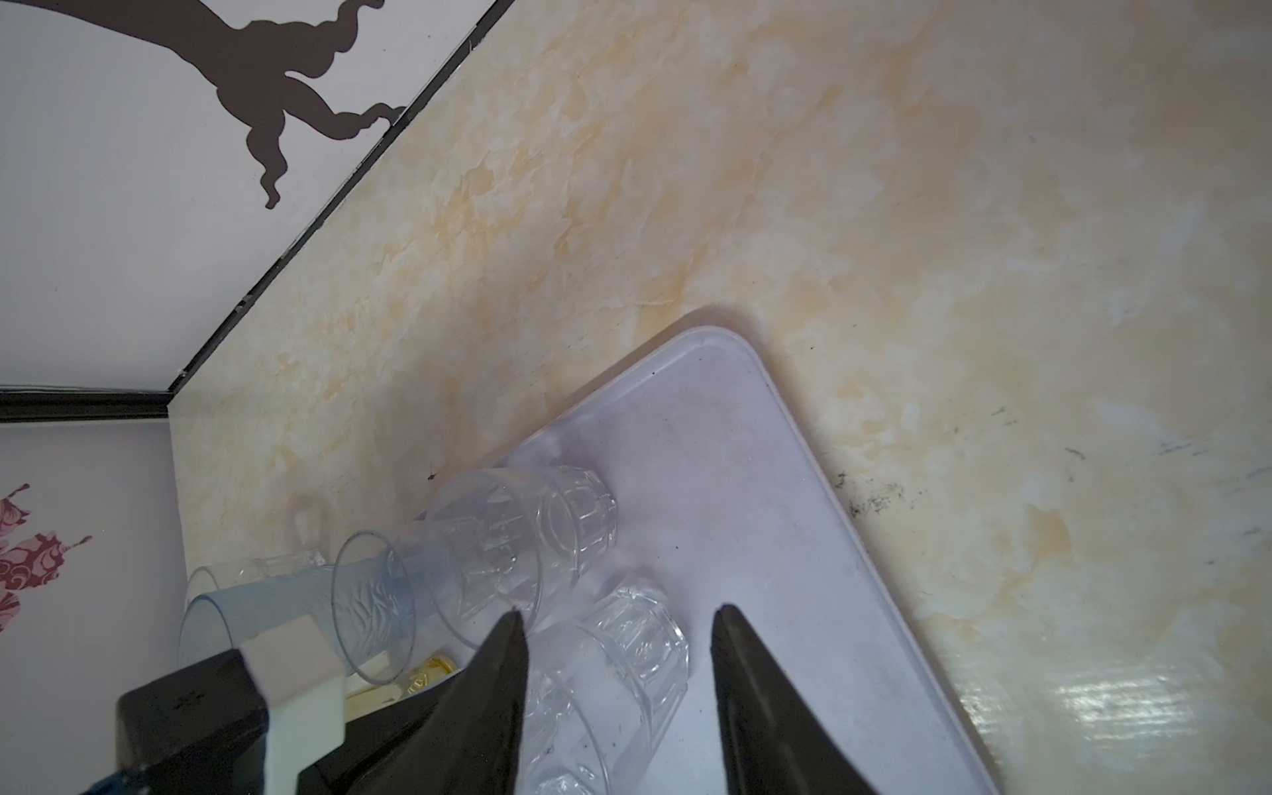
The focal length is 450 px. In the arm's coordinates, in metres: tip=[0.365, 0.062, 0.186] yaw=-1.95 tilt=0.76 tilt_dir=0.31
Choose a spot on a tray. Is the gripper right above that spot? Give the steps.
Tray: pixel (735, 528)
Going straight down, the gripper lands at: (776, 506)
Offset right in the picture ≈ -0.022 m
Offset up in the picture ≈ -0.013 m
Picture right, in the arm's axes = (cos(yaw), sin(yaw)) = (cos(-1.95), sin(-1.95)) = (-0.370, -0.929)
Picture up, in the arm's axes = (-sin(yaw), cos(yaw)) = (0.929, -0.370)
Move = offset right * picture right + offset up * picture up = -0.022 * (-0.370, -0.929) + (-0.013) * (0.929, -0.370) = (-0.004, 0.025) m
Goal = tip + move = (0.365, 0.062) + (-0.004, 0.025) = (0.361, 0.087) m
Length of the move = sqrt((-0.004)^2 + 0.025^2) = 0.025 m
Lined up (within 0.02 m)? 0.025 >= 0.02, so no
